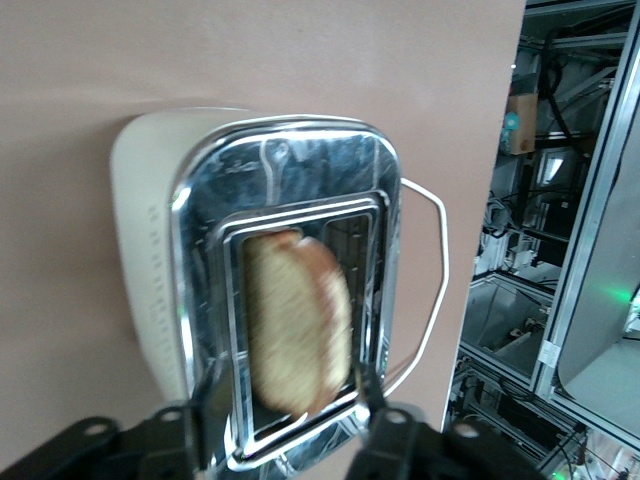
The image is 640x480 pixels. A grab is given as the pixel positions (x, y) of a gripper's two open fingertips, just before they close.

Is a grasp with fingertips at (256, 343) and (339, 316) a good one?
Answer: Yes

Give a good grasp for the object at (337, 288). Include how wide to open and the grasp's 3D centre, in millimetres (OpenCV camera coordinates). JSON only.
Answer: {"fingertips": [[235, 359], [354, 309]], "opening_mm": 81, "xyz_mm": [-13, 52, 225]}

